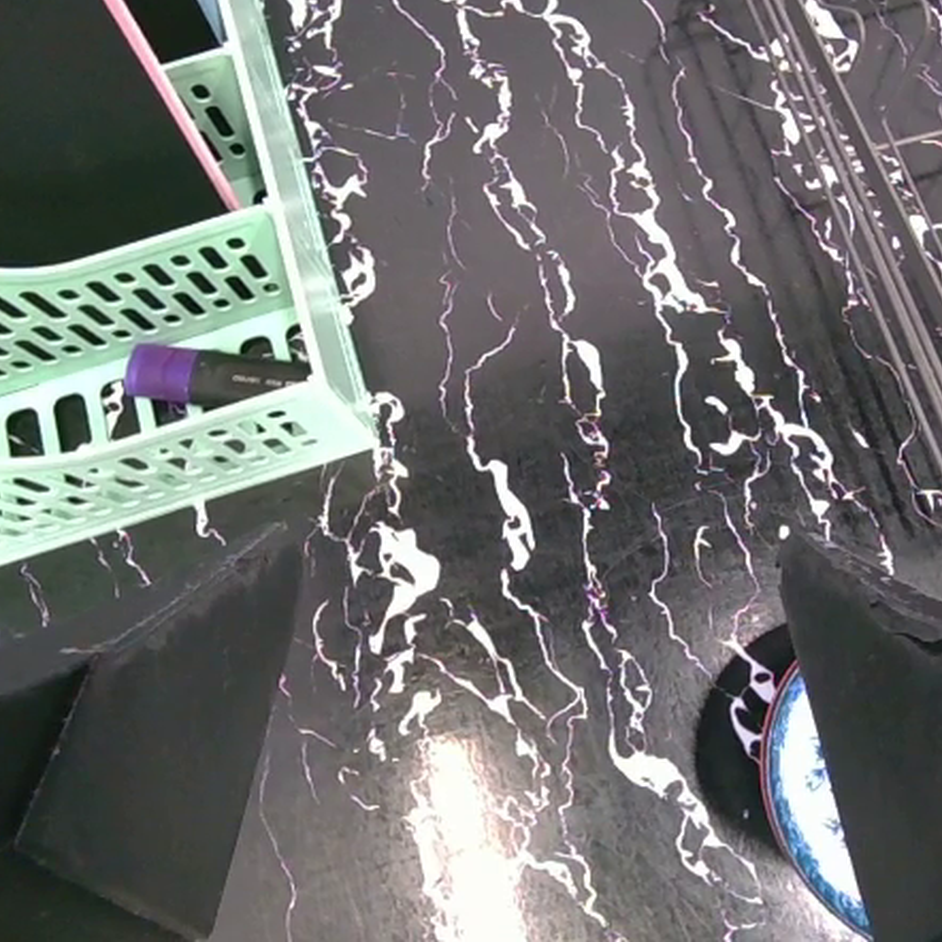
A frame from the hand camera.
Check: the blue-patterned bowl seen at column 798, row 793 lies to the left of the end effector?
No
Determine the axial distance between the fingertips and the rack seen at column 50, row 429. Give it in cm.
18.0cm
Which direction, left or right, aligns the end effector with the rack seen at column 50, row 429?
Left
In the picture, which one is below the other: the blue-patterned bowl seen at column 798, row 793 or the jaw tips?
The blue-patterned bowl seen at column 798, row 793
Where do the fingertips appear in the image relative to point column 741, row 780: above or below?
Above
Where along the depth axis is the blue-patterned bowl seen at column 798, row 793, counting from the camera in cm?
30.6cm
